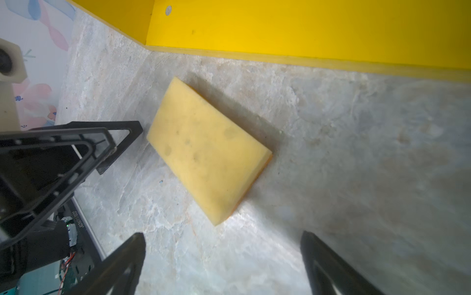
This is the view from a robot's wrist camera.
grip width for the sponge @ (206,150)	69 mm.
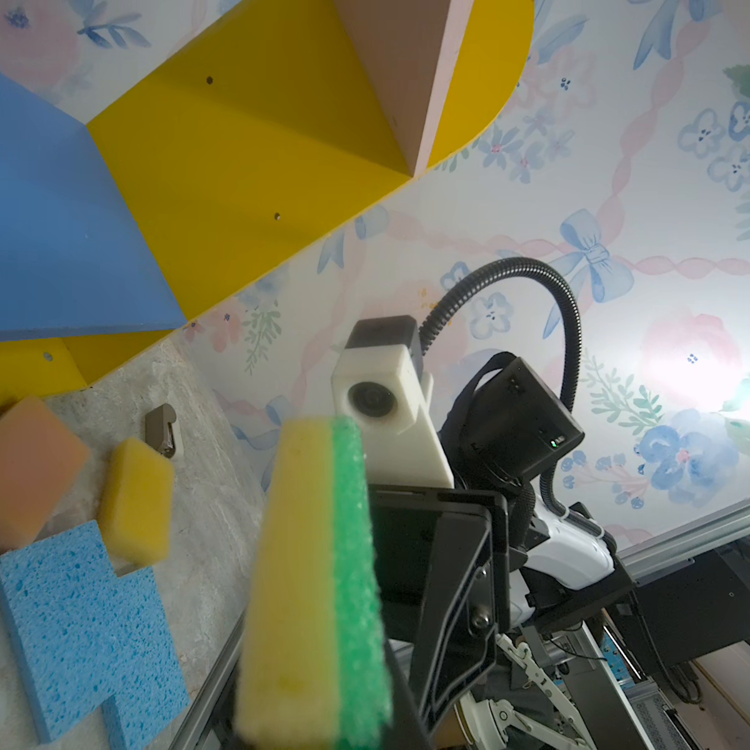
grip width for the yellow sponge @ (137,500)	71 mm.
